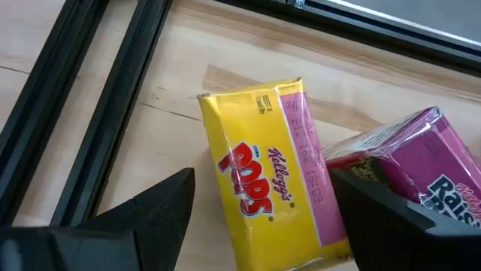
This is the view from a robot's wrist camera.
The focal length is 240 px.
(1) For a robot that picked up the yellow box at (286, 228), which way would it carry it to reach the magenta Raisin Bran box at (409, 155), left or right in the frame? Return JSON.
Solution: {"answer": "right"}
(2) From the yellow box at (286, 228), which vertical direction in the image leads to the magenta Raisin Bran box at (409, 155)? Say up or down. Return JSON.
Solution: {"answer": "up"}
